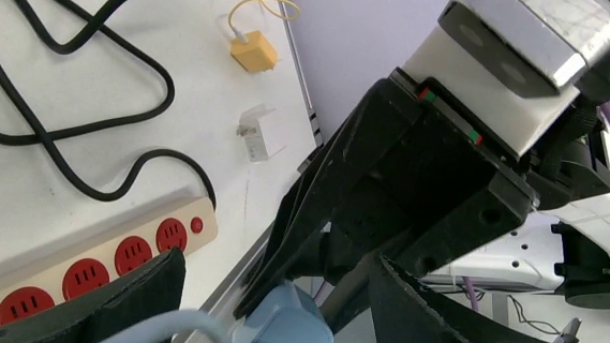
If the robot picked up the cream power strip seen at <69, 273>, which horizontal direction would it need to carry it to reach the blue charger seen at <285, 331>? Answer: right
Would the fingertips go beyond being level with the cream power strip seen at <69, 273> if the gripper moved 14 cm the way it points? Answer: yep
